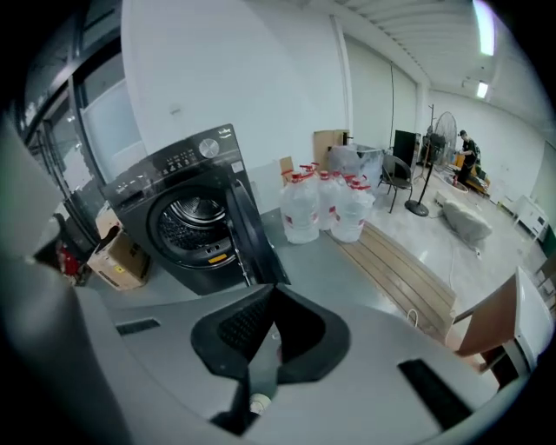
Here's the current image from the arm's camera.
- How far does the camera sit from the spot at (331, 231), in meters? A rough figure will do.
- 1.12 m.
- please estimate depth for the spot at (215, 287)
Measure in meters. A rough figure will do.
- 0.78 m.
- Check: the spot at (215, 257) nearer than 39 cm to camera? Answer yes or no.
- No.
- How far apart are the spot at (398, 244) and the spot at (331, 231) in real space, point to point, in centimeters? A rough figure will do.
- 66 cm.
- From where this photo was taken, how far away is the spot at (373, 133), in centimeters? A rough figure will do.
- 179 cm.
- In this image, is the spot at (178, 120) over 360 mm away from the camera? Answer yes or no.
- Yes.
